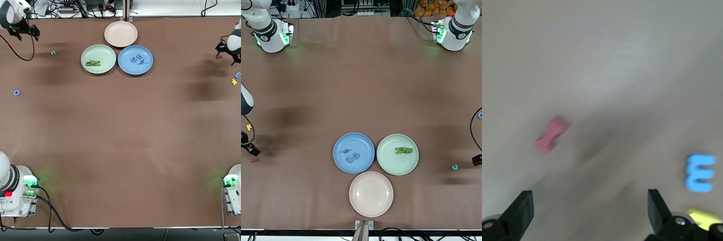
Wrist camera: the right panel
### how far forward along the tool axis is the yellow letter at pixel (704, 218) relative to the finger tips
I need it in m.
About 0.028 m.

### To line the hand up with the yellow letter at pixel (704, 218), how far left or right, and how far up or down? I need it in m.
Right: 0.115 m / down: 0.044 m.

### Project the fingertip-to-red letter at pixel (550, 135) vector onto the approach axis: how long is it? I need it in m.
About 0.036 m.

### What's the horizontal offset of the red letter at pixel (550, 135) from the tool tip in this view? I need it in m.
Left: 0.042 m.

### Robot, how far up or down in your own frame do you need to shift to line up with the red letter at pixel (550, 135)? I need it in m.
Up: 0.042 m.

